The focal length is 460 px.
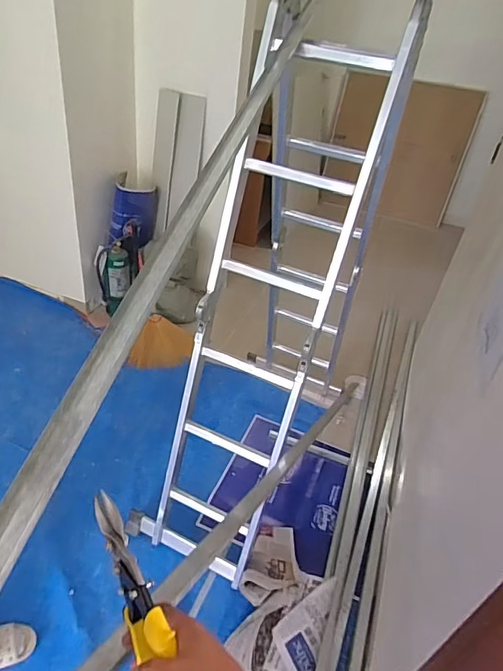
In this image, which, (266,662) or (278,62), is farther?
(266,662)

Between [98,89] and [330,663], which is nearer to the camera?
[330,663]

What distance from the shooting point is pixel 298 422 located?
2180 millimetres

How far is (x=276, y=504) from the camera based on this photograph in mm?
1934

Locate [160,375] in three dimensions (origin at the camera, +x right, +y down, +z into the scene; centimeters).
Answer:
(-49.3, 21.9, 247.6)

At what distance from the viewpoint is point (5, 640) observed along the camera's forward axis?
136.2 centimetres

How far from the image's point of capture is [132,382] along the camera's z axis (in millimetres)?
2276

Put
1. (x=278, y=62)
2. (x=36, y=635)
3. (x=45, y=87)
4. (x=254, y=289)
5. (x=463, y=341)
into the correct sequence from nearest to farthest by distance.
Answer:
(x=278, y=62), (x=36, y=635), (x=463, y=341), (x=45, y=87), (x=254, y=289)

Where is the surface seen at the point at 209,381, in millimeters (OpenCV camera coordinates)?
(-209, 229, 2261)

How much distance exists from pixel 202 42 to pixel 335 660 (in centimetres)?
280.5

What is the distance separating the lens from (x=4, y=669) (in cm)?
131.8

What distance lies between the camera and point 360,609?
63.78 inches

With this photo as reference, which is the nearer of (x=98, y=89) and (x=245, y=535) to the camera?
(x=245, y=535)

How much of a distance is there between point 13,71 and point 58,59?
282 millimetres

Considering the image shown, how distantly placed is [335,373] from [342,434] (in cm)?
47.5

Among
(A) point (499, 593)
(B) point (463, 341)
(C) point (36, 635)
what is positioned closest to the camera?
(A) point (499, 593)

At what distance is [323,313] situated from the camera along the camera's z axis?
1259 millimetres

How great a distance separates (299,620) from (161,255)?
4.488 ft

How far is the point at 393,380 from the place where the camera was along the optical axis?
2676 mm

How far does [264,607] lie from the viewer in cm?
149.3

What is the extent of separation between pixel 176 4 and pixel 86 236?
4.280 feet

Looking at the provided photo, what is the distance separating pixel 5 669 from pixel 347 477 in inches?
55.78

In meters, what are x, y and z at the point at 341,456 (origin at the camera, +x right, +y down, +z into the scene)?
(0.412, 0.563, 2.142)
